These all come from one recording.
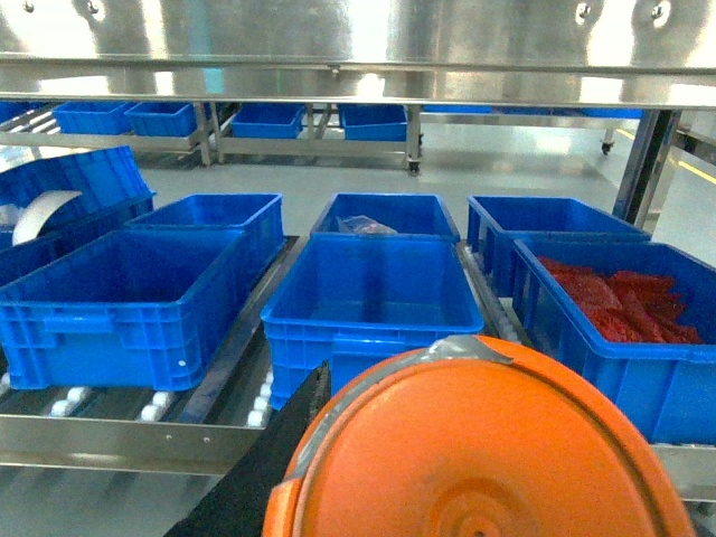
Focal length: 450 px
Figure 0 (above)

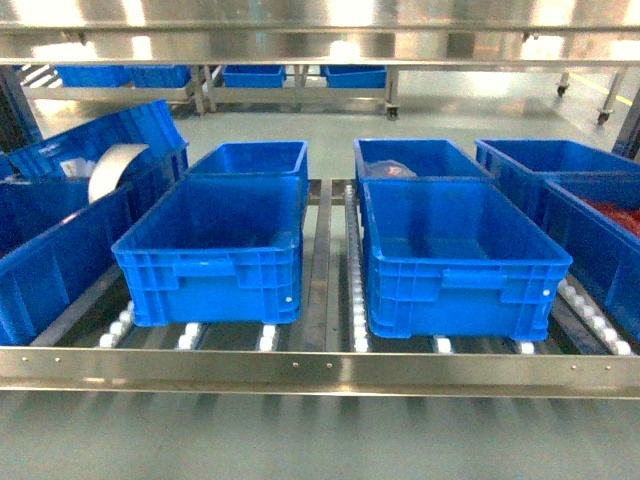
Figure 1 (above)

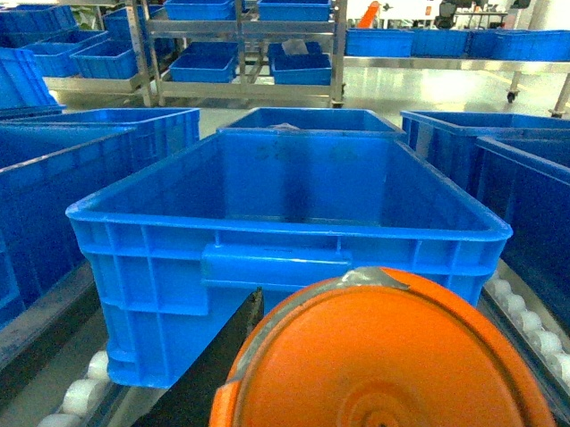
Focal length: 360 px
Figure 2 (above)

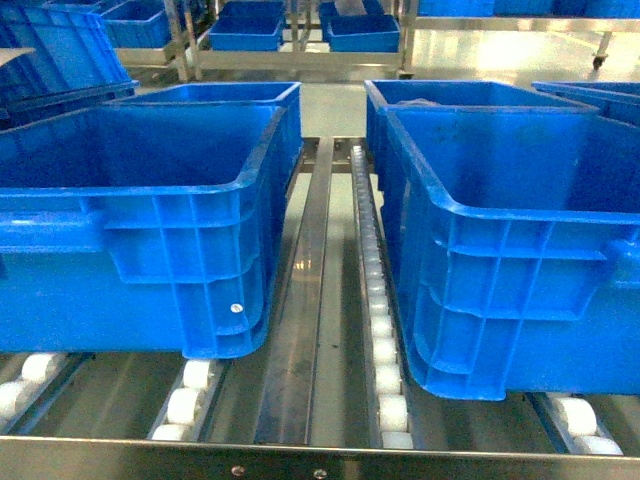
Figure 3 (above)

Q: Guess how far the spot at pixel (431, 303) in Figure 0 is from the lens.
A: about 105.1 cm
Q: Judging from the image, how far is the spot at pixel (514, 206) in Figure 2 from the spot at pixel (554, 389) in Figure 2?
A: about 26.2 cm
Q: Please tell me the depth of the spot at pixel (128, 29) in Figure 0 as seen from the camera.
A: about 38.1 cm
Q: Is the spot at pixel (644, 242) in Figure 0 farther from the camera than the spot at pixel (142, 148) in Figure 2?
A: yes
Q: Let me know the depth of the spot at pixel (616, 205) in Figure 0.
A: about 128.5 cm
